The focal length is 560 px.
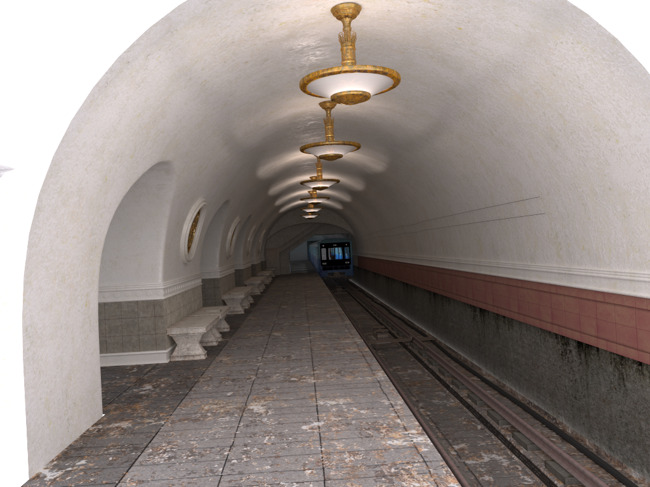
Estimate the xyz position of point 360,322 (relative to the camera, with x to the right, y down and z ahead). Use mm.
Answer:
(1261, 2829, 20154)

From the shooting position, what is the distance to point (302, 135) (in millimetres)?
11622

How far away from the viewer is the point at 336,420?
5327 millimetres

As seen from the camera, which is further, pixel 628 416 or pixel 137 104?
pixel 628 416

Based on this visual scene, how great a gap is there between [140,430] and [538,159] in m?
5.57

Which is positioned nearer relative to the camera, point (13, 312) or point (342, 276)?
point (13, 312)

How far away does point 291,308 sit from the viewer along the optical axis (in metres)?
15.4

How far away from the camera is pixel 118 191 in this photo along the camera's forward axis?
19.6ft

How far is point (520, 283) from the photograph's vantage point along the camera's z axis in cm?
893

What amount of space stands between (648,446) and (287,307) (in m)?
10.8

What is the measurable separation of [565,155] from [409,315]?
13.0 m

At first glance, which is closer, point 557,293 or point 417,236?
point 557,293

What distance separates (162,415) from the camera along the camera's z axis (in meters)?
5.79

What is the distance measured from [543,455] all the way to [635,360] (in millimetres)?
1674

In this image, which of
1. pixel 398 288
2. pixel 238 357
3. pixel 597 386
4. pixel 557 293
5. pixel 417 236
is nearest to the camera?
pixel 597 386

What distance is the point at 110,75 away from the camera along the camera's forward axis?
4431 millimetres

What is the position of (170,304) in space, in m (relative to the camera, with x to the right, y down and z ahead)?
(-2.49, 0.99, 9.07)

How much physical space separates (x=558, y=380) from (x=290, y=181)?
12438 millimetres

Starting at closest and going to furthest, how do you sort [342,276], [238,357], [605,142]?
[605,142] < [238,357] < [342,276]

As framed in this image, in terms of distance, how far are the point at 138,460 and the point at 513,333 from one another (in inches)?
272

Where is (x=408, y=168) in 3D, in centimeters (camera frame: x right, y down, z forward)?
(187, -168, 1264)

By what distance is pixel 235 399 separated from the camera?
20.6ft

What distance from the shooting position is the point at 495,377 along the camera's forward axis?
10.6 metres
